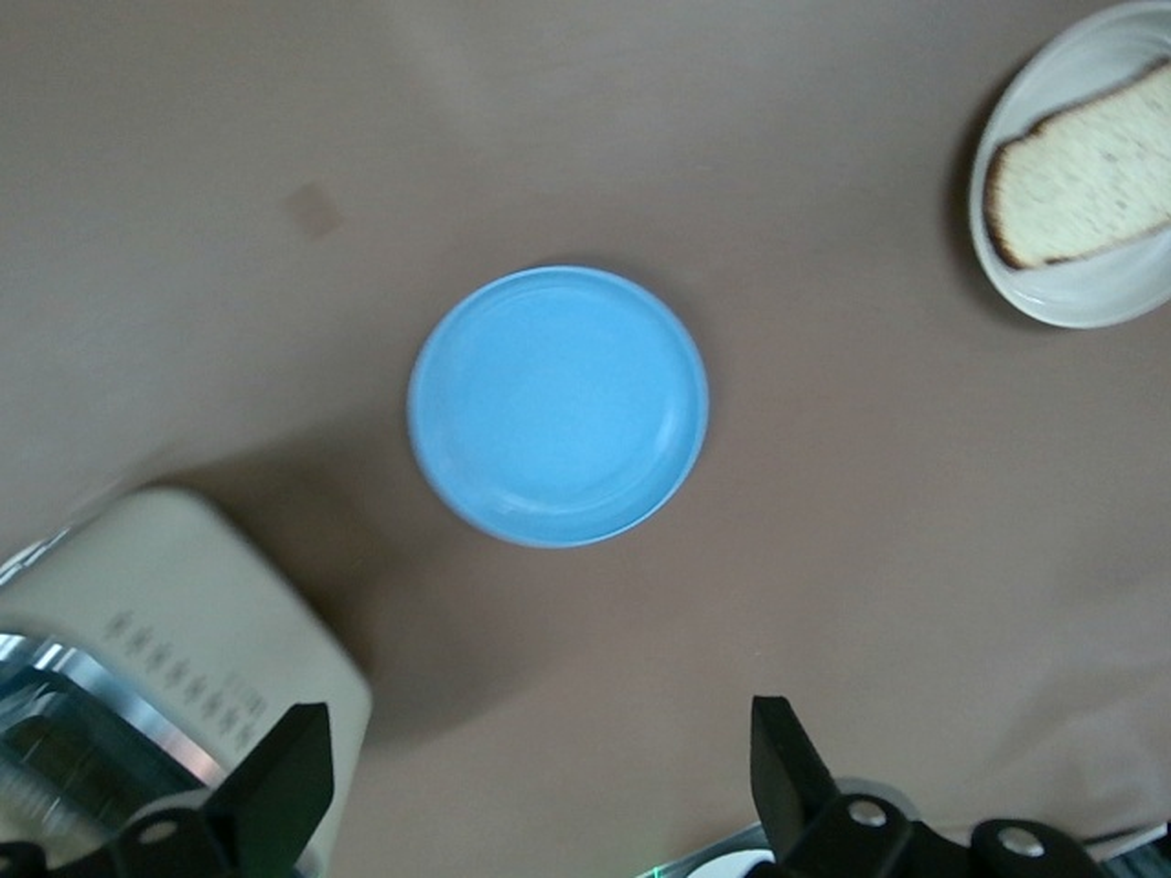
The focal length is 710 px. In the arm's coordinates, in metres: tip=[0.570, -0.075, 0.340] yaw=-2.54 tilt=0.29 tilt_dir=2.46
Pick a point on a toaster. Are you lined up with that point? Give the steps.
Toaster: pixel (165, 631)
Going straight down, the gripper lands at: (530, 360)
Gap right in the image ≈ -0.206 m
Gap up in the image ≈ -0.112 m
Image right, in the arm's axes = (cos(yaw), sin(yaw)) = (cos(-2.54), sin(-2.54)) = (-0.824, -0.566)
Image up, in the arm's axes = (-sin(yaw), cos(yaw)) = (0.566, -0.824)
Move = gap right × image right + gap up × image up = -0.206 × (-0.824, -0.566) + (-0.112) × (0.566, -0.824) = (0.106, 0.209) m
New position = tip + move = (0.570, -0.075) + (0.106, 0.209) = (0.676, 0.134) m
Distance to move = √(0.106² + 0.209²) = 0.234 m
Lined up (within 0.02 m)? 0.234 ≥ 0.02, so no
